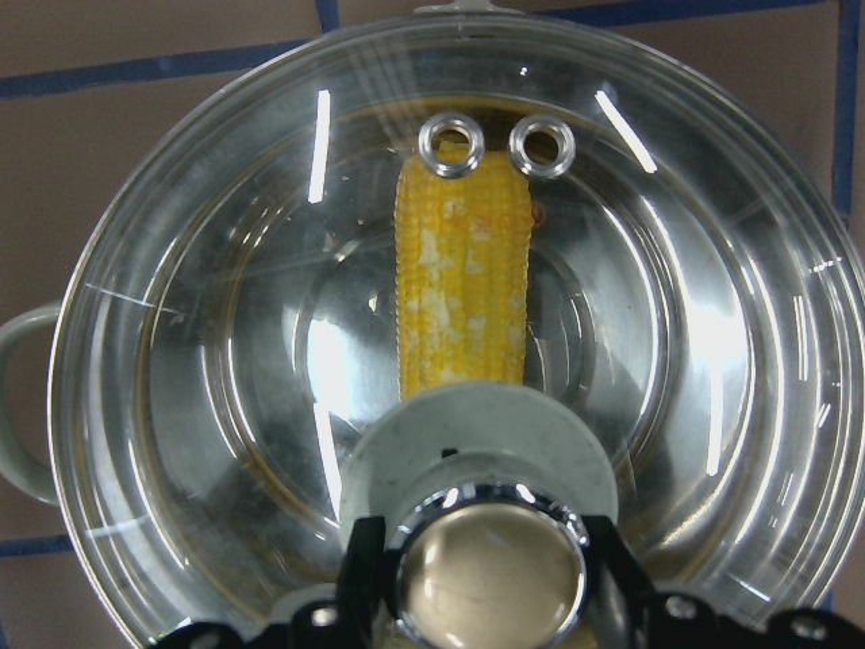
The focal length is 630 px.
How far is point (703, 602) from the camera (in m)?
0.112
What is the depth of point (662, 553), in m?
0.238
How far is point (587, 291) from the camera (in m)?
0.275
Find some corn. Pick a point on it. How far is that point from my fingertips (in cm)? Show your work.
Where the fingertips would meet: pixel (481, 550), depth ~ 16.0 cm
Corn: pixel (464, 229), depth ~ 21.3 cm
Forward = object depth - fingertip depth = 21.3 - 16.0 = 5.3 cm
Right of the fingertips ~ -0.2 cm
Down from the fingertips ~ -9.0 cm
Straight-line distance = sqrt(forward**2 + right**2 + down**2) = sqrt(5.3**2 + (-0.2)**2 + (-9.0)**2) = 10.4 cm
